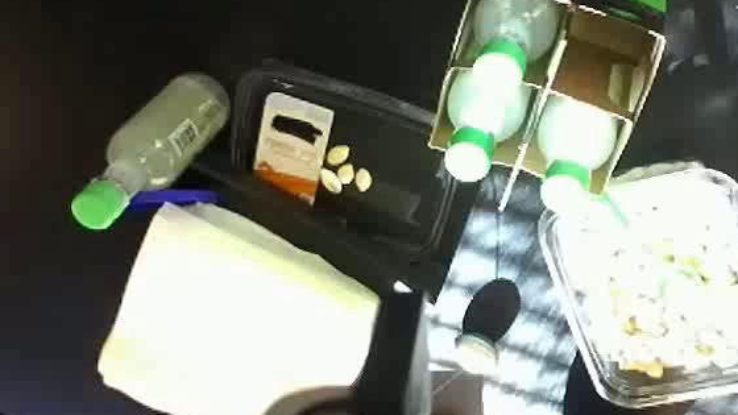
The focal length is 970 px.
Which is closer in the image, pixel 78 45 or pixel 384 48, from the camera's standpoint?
pixel 384 48

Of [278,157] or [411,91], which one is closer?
[411,91]

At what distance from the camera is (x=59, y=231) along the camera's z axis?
33.93 inches

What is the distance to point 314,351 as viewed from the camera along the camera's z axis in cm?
72.9

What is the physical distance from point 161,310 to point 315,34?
0.766 ft

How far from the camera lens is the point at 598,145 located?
0.553 metres

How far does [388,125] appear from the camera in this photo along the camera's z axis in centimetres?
71.3

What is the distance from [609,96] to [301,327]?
29.7cm

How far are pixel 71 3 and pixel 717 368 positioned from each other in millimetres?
544

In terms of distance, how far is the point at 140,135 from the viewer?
25.73 inches

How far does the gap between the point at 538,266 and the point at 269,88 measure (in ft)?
0.800

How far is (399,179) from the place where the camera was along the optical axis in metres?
0.734

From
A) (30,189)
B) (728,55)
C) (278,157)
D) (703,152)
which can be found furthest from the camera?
(30,189)

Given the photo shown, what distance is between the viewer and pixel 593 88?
0.547 metres

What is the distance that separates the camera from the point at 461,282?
2.535ft

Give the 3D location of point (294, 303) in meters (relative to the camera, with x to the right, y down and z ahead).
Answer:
(-0.052, 0.069, 0.712)

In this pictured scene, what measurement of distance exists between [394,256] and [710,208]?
24.6 cm

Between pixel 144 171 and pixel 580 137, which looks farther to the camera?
pixel 144 171

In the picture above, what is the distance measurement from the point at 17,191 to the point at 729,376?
0.593 meters

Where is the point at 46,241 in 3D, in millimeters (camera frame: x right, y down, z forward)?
(-269, 29, 871)

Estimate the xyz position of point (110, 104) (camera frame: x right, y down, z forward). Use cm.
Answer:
(-19.5, -7.9, 78.0)

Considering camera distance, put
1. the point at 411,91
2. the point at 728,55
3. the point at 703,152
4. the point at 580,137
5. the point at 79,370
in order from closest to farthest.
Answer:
the point at 580,137
the point at 728,55
the point at 703,152
the point at 411,91
the point at 79,370

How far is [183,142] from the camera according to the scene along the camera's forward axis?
0.673 meters
